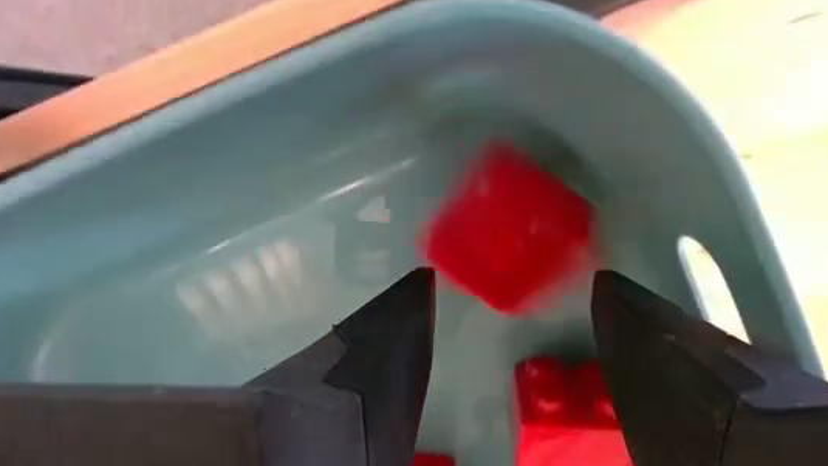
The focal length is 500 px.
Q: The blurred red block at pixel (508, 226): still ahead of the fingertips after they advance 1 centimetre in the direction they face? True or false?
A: true
